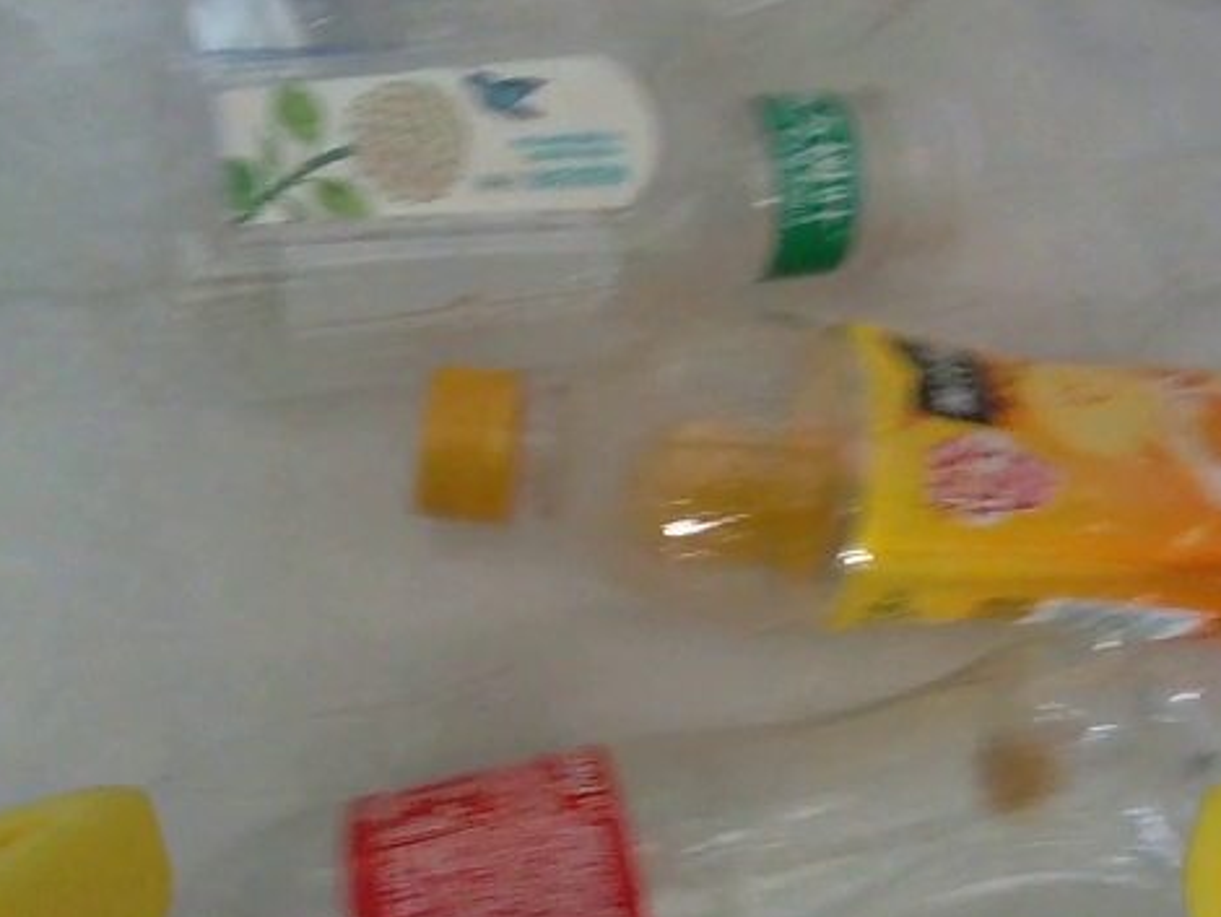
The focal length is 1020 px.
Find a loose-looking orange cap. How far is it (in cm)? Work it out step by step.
Location: (471, 442)
Opposite edges: (461, 521), (476, 371)
Apparent size = sqrt((476 - 461)^2 + (521 - 371)^2) = 151 px
Physical size ≈ 2.8 cm
Depth = focal length * physical size / apparent size = 1020 * 2.8 / 151 = 18.9 cm
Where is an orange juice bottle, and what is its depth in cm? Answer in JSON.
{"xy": [1097, 492], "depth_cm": 19.1}
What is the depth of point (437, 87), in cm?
18.5
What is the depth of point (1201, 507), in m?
0.193
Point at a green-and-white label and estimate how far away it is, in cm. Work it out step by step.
Location: (422, 154)
Opposite edges: (221, 162), (658, 128)
Apparent size = sqrt((658 - 221)^2 + (162 - 128)^2) = 438 px
Physical size ≈ 7.8 cm
Depth = focal length * physical size / apparent size = 1020 * 7.8 / 438 = 18.2 cm
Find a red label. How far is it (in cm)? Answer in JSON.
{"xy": [497, 907], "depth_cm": 15.5}
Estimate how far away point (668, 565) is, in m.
0.230
